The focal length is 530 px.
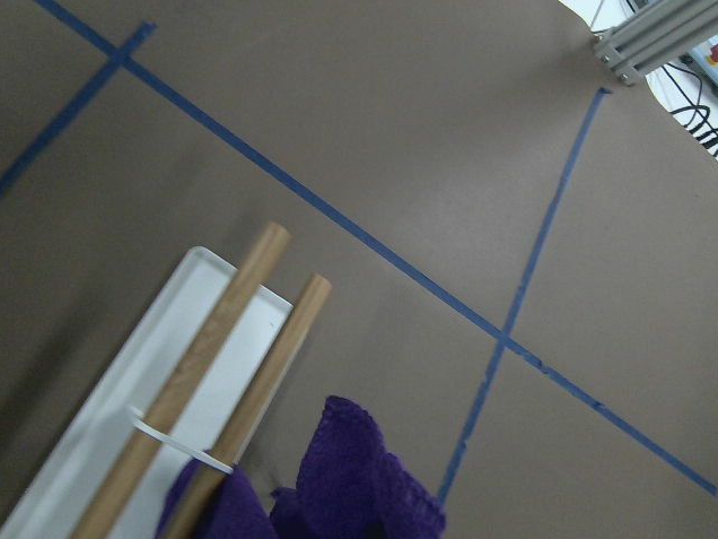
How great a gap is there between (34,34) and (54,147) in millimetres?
87

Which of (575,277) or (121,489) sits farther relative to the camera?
(575,277)

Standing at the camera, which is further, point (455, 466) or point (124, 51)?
point (455, 466)

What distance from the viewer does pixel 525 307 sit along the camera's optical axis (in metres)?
0.52

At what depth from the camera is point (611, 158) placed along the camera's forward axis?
24.12 inches

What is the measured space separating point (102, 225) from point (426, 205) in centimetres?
27.5

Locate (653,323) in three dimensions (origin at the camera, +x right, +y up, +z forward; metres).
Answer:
(0.331, -0.061, 0.589)

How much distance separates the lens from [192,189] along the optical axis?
40.9cm

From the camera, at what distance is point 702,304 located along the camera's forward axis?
63.1cm

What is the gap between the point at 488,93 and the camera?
55.3 cm

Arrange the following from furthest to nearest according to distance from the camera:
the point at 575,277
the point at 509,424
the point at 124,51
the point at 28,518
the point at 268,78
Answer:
the point at 575,277
the point at 509,424
the point at 268,78
the point at 124,51
the point at 28,518

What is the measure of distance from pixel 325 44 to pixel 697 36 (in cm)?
40.2

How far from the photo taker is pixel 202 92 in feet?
1.40

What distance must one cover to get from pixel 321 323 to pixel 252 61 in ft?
0.76

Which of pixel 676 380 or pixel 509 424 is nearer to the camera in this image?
pixel 509 424

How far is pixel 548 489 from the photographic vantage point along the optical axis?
490 mm

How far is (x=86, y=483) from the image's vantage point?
34.1 centimetres

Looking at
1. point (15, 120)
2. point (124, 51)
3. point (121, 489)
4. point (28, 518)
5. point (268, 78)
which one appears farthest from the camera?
point (268, 78)

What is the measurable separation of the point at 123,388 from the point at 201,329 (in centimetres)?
13.2

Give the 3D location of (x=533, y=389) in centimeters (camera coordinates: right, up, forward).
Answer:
(16.8, -11.5, 50.5)

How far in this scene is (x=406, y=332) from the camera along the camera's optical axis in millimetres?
461

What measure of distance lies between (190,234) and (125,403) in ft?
0.43

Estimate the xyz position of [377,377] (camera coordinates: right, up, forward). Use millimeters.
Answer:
(16, -91, 441)
